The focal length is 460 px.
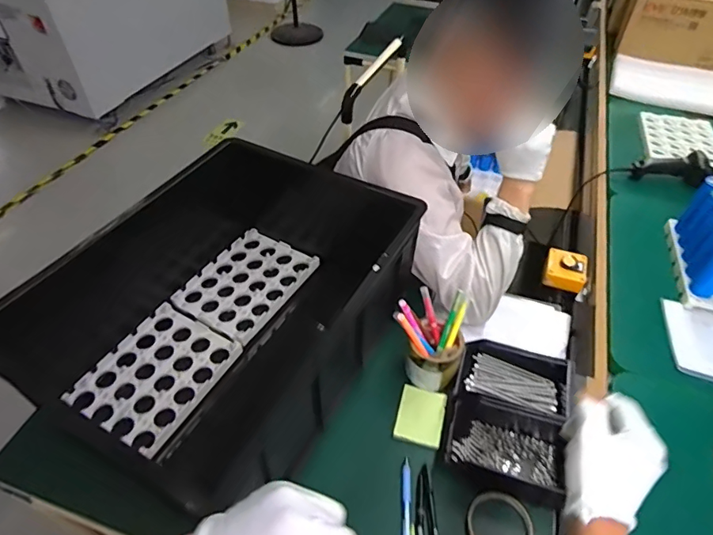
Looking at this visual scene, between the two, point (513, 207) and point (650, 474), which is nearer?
point (650, 474)

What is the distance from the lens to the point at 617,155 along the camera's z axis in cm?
122.1

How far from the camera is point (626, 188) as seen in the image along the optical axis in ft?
3.768

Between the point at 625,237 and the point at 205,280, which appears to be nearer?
the point at 205,280

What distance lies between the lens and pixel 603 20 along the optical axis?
2.049 metres

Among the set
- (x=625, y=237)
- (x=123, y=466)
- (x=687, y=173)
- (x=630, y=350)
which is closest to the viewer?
(x=123, y=466)

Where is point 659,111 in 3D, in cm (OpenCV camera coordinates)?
(90.0, -46.4, 137.4)

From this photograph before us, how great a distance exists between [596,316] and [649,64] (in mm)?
1142

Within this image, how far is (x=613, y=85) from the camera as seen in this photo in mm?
1449

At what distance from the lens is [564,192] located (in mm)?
1637

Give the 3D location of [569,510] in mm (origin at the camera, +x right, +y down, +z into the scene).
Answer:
(182, 208, 394)

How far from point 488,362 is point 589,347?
201 millimetres

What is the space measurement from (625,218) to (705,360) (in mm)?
400

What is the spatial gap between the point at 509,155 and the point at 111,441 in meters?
0.782

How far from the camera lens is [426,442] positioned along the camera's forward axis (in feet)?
2.334

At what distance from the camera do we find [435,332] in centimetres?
77.1

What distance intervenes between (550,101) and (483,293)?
326 mm

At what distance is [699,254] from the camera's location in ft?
2.817

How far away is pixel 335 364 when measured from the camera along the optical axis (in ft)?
2.302

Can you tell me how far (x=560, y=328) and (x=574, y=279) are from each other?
0.332ft

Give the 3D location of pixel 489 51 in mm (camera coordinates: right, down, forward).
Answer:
(211, -343, 735)

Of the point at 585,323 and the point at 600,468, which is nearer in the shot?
the point at 600,468

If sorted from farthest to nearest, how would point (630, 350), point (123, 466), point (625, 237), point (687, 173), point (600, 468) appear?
1. point (687, 173)
2. point (625, 237)
3. point (630, 350)
4. point (123, 466)
5. point (600, 468)
